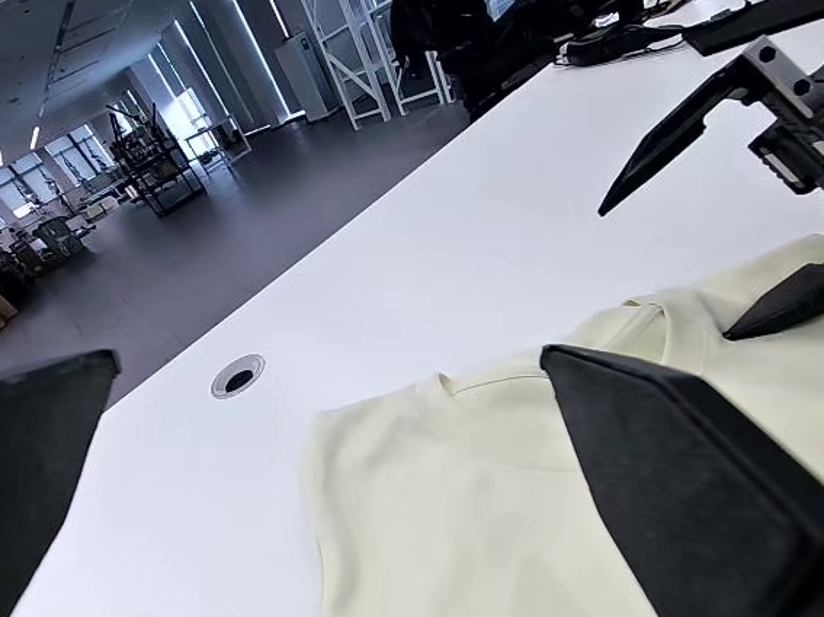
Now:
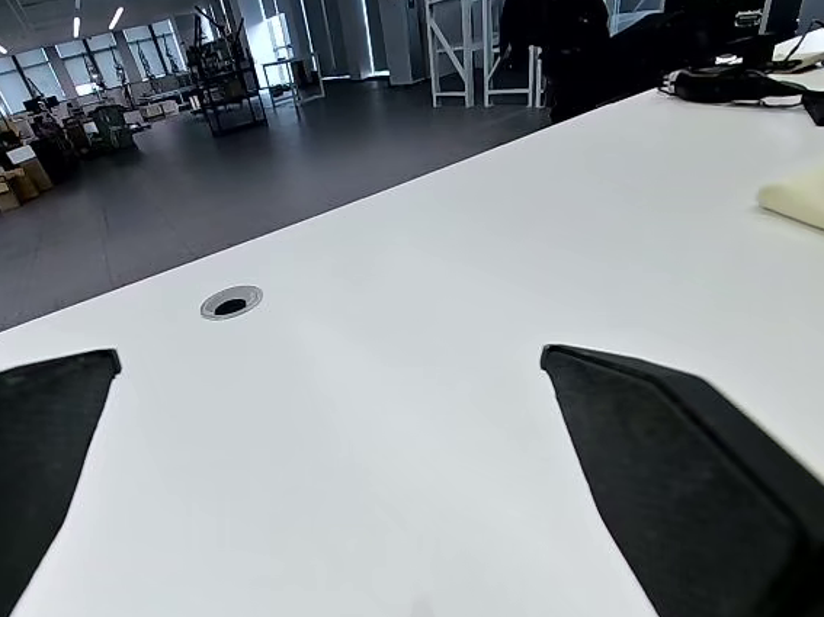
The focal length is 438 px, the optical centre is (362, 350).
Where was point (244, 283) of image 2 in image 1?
[245, 354]
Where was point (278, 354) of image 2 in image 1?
[297, 411]
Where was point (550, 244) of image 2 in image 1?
[506, 236]
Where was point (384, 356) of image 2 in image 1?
[394, 383]
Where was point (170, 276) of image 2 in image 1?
[171, 368]
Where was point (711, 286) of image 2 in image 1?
[659, 234]
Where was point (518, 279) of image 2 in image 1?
[489, 277]
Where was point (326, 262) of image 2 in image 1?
[310, 311]
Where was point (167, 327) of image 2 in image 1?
[186, 416]
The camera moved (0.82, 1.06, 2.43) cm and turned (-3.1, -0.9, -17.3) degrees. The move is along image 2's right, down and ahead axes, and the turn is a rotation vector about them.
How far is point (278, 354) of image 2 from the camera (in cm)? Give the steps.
In image 1: (297, 411)
Lens distortion: small
Corrected for the turn = (297, 411) rotated by (3.1, 0.9, 17.3) degrees = (293, 366)
Disparity in x = 293 - 278 = 15 px
Pixels from centre = 293 - 362 = -69 px
Depth = (focal length * move right - pixels from centre * move ahead) / disparity = (438 * 0.82 - (-69) * 2.43) / 15 = (359.16 - (-167.67)) / 15 = 526.83 / 15 = 35.1 cm
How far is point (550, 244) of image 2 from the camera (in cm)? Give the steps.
In image 1: (506, 236)
Lens distortion: small
Corrected for the turn = (506, 236) rotated by (3.1, 0.9, 17.3) degrees = (547, 260)
Disparity in y = 260 - 244 = 16 px
Pixels from centre = 260 - 350 = -90 px
Depth = (focal length * move down - pixels from centre * move ahead) / disparity = (438 * 1.06 - (-90) * 2.43) / 16 = (464.28 - (-218.7)) / 16 = 682.98 / 16 = 42.7 cm
